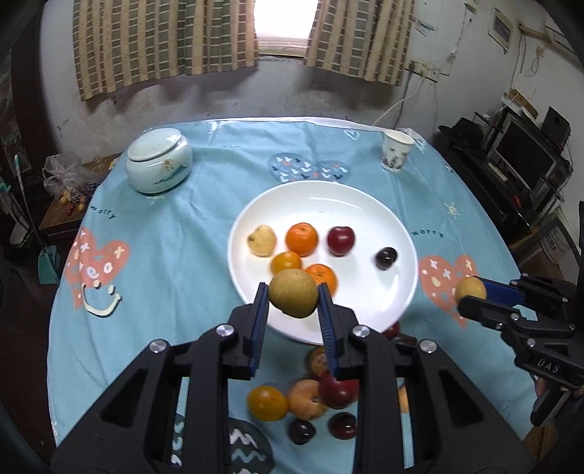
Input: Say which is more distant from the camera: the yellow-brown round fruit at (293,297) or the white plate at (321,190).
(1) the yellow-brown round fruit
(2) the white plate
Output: 2
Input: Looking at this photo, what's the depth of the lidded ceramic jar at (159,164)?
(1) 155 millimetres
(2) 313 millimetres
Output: 2
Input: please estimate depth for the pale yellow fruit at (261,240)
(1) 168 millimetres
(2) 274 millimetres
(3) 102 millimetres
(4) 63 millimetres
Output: 2
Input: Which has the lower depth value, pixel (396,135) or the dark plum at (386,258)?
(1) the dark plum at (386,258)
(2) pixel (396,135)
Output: 1
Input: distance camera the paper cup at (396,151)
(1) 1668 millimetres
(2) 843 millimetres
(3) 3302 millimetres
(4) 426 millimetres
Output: 4
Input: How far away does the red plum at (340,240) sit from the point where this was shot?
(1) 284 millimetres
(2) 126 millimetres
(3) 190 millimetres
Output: 1
